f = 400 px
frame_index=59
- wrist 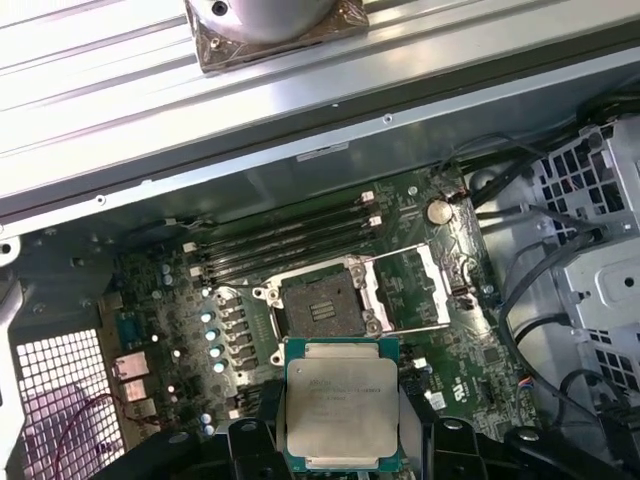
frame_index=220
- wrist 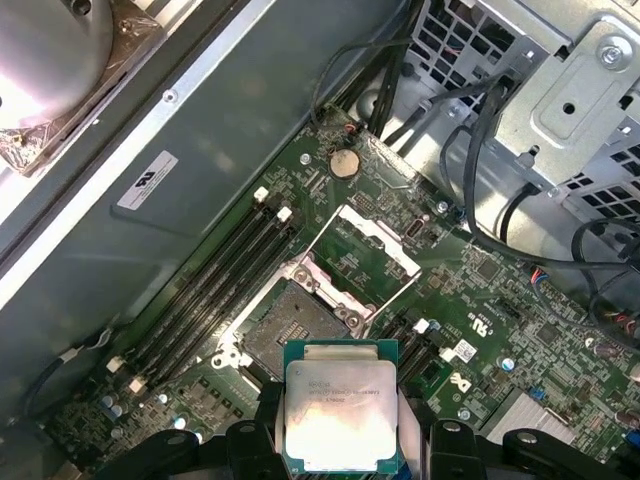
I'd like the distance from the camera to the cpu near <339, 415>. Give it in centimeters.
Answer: 15.1
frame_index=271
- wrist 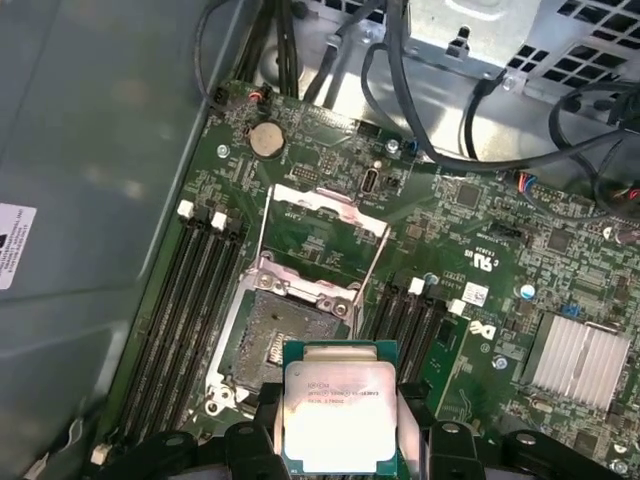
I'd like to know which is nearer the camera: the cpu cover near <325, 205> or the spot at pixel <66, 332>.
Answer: spot at pixel <66, 332>
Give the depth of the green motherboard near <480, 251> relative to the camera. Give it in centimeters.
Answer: 23.1
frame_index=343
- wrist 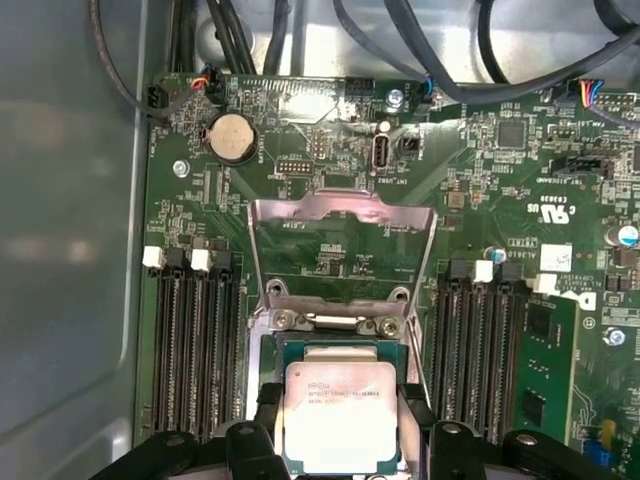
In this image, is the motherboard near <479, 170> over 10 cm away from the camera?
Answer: yes
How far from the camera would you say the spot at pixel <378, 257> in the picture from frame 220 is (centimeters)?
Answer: 27.4
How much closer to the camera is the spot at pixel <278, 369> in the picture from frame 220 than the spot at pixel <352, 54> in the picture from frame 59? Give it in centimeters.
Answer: 9.7
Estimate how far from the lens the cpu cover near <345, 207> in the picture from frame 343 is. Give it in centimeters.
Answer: 17.6
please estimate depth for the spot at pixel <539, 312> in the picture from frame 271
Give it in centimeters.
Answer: 22.9
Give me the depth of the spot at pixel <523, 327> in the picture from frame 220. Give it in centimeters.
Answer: 26.6
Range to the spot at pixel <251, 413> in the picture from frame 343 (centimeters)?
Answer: 17.9
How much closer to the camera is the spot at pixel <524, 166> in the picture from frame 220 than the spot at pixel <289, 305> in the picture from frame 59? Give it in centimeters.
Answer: 12.4
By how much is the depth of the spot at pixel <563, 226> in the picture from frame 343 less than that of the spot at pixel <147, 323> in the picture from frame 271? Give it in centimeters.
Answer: 6.4
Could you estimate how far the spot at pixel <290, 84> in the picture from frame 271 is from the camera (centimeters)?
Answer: 25.0
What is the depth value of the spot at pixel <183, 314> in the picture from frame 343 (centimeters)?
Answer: 17.8
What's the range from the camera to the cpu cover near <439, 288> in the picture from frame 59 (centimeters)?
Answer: 32.3
